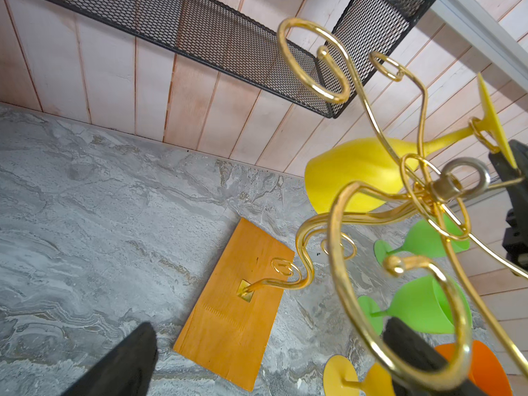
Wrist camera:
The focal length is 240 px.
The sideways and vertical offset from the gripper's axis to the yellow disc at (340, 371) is 11.7 centimetres to the right and 33.1 centimetres down.
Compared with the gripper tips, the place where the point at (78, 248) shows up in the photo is higher.
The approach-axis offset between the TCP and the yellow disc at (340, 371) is 16.3 centimetres.
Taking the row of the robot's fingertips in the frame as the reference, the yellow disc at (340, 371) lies below it.
